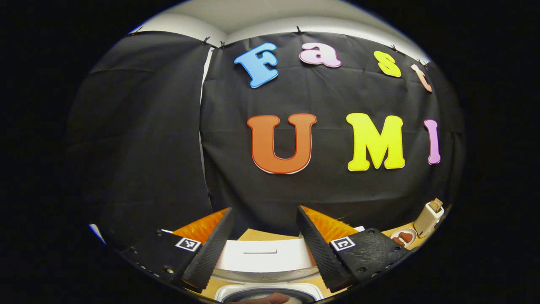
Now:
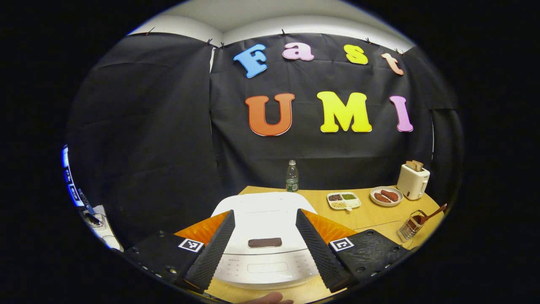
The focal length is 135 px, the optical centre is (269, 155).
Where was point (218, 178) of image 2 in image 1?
hidden
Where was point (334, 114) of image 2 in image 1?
[367, 145]
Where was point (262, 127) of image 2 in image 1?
[270, 161]
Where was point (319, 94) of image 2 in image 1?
[348, 117]
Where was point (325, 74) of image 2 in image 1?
[356, 88]
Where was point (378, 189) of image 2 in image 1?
[397, 232]
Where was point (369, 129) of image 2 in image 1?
[402, 164]
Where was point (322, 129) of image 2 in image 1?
[350, 167]
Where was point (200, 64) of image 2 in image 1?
[191, 69]
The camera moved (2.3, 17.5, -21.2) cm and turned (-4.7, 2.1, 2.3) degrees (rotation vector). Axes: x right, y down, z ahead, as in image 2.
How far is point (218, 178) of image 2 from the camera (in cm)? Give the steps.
In image 1: hidden, so can't triangulate
Depth by eye ≈ 94.6 cm
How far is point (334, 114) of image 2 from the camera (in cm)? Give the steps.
In image 1: (367, 145)
Lens distortion: too large to triangulate
Depth by eye ≈ 70.7 cm
